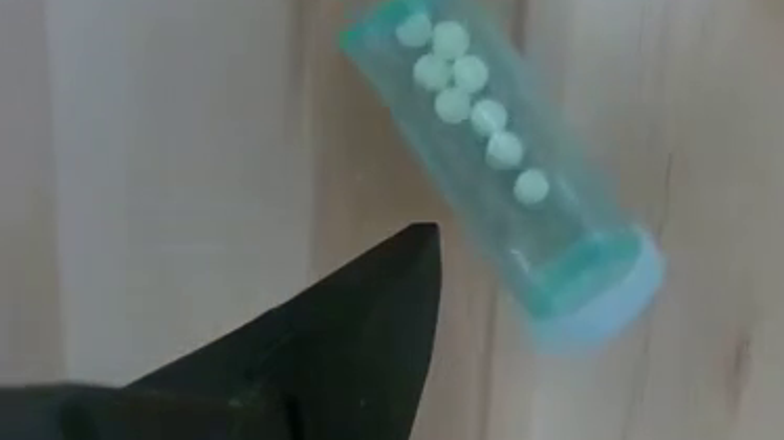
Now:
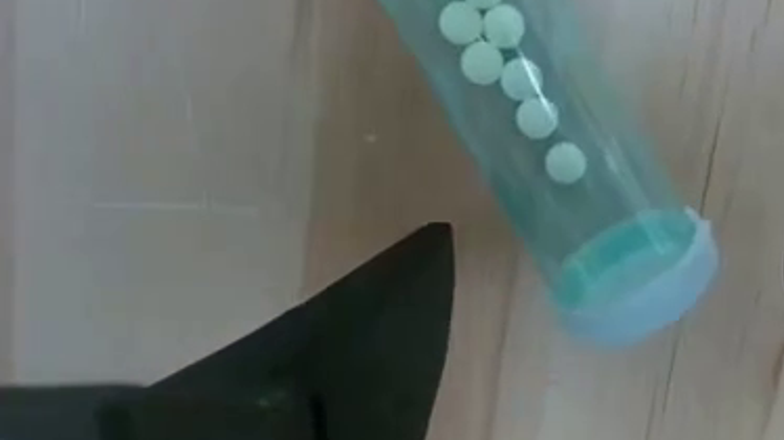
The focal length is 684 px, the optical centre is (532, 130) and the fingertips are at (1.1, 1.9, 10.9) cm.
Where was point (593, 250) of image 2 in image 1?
[555, 266]
